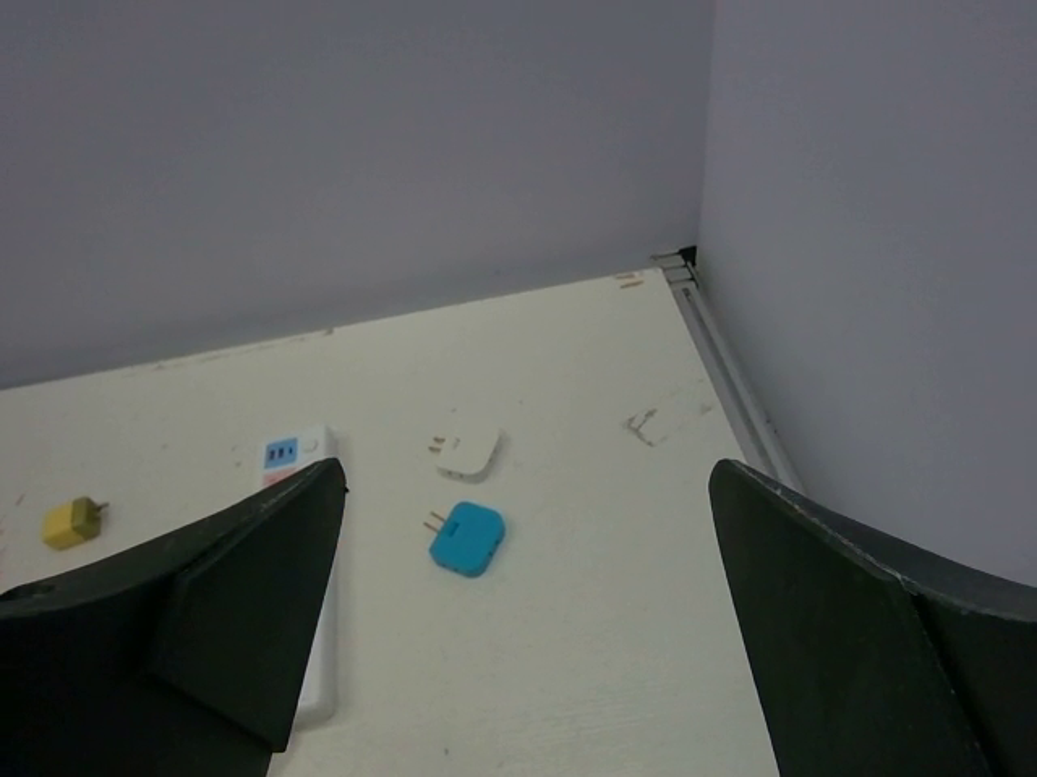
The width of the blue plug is 0.06 m.
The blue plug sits 0.59 m from the camera.
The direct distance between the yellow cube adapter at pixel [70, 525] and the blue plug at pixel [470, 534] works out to 0.42 m.
